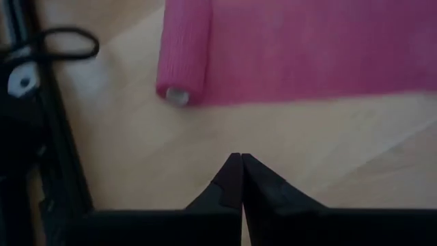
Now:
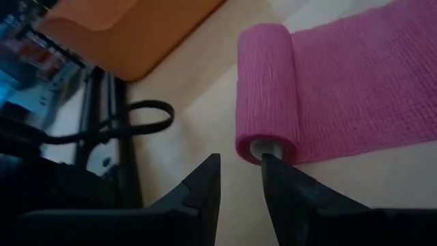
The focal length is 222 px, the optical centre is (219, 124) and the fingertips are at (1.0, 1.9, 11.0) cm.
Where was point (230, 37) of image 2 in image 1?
out of view
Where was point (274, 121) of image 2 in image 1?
[186, 75]
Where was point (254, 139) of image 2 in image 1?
[171, 86]
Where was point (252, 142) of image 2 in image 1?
[169, 87]
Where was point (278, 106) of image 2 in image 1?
[192, 64]
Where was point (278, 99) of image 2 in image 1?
[193, 59]
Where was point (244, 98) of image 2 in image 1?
[167, 53]
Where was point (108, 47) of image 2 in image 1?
out of view
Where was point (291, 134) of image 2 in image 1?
[196, 86]
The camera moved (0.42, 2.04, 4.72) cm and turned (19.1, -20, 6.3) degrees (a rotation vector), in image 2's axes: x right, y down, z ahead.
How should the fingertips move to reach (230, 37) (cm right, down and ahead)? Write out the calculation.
Same point in image 1: out of view, so can't triangulate
Depth by eye ≈ 23.9 cm
Right of the camera = (x − centre x) × depth ÷ focal length = (230 − 219) × 23.9 ÷ 222 = 1.2 cm
Down from the camera = (y − centre y) × depth ÷ focal length = (37 − 124) × 23.9 ÷ 222 = -9.4 cm
Offset = (right, down, depth) − fingertips = (1.2, -9.4, 23.9) − (1.0, 1.9, 11.0) = (0.2, -11.3, 12.9) cm
Is that point where the fingertips would close? no
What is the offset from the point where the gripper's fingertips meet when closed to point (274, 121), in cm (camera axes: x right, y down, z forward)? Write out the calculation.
Same point in image 1: (186, 75)
Lens distortion: small
Corrected for the turn = (186, 75) rotated by (-19.1, 20, -6.3) degrees = (264, 150)
Shift in y = 150 − 121 = 29 px
Pixels from centre = 150 − 124 = 26 px
Depth = (focal length × move down − pixels from centre × move ahead) ÷ shift = (222 × 2.04 − 26 × 4.72) ÷ 29 = (452.88 − 122.72) ÷ 29 = 330.16 ÷ 29 = 11.4 cm
Right of the camera = (x − centre x) × depth ÷ focal length = (274 − 219) × 11.4 ÷ 222 = 2.8 cm
Down from the camera = (y − centre y) × depth ÷ focal length = (121 − 124) × 11.4 ÷ 222 = -0.2 cm
Offset = (right, down, depth) − fingertips = (2.8, -0.2, 11.4) − (1.0, 1.9, 11.0) = (1.8, -2.1, 0.4) cm
Is that point where the fingertips would close? no
